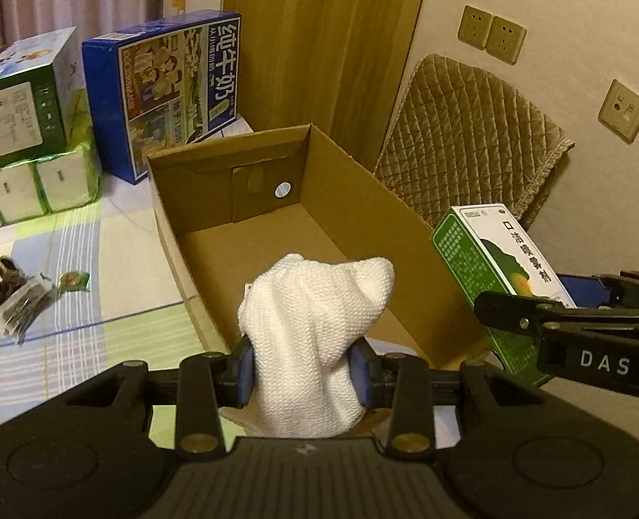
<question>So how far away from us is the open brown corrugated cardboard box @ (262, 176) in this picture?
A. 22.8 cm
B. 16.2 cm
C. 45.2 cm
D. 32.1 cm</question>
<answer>C.</answer>
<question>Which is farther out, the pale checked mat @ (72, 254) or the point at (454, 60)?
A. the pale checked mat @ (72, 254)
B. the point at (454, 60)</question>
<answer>B.</answer>
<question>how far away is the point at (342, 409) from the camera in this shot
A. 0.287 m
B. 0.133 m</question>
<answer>B.</answer>
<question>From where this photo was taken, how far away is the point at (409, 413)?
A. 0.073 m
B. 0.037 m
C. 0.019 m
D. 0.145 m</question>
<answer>A.</answer>
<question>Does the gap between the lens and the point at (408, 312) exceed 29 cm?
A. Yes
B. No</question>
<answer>A.</answer>
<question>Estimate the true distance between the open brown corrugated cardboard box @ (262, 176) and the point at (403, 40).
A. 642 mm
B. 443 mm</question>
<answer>A.</answer>
